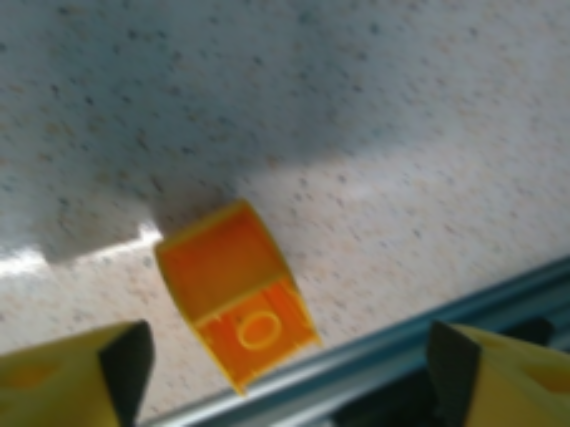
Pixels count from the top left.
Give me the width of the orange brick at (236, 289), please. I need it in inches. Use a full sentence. The real-world width of the orange brick at (236, 289) is close to 1.2 in.
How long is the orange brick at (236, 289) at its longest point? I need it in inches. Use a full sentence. Lengthwise, the orange brick at (236, 289) comes in at around 2.0 in.
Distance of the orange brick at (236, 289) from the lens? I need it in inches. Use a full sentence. The estimated depth of the orange brick at (236, 289) from the camera is 3.7 in.
